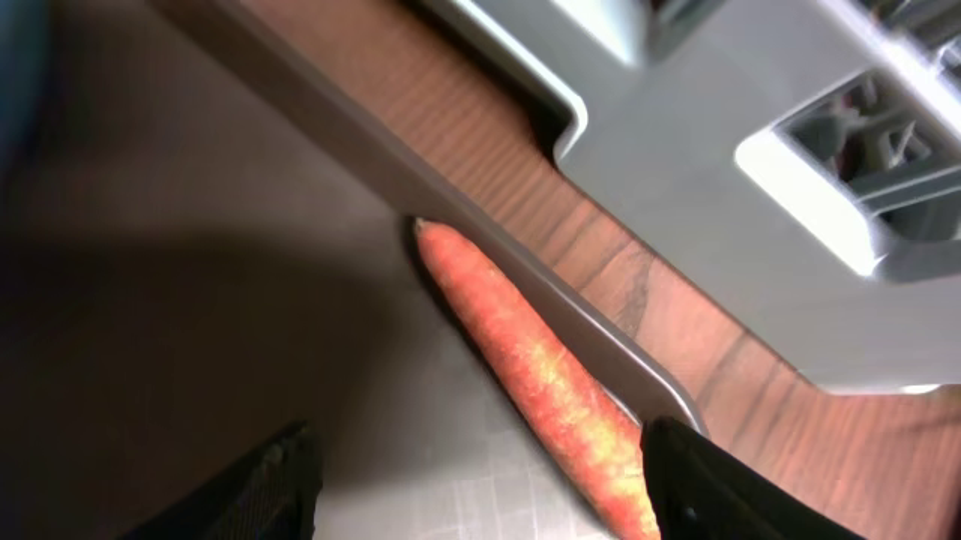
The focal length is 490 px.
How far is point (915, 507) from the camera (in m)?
0.208
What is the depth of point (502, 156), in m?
0.181
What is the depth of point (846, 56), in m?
0.105
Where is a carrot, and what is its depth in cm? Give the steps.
Pixel: (586, 429)
Endpoints: (512, 399), (570, 353)
Size in the image = sqrt((570 - 512)**2 + (399 - 353)**2) = 74 px
Real size ~ 2.2 cm
Distance from the camera = focal length * real size / size in the image = 490 * 2.2 / 74 = 14.6 cm
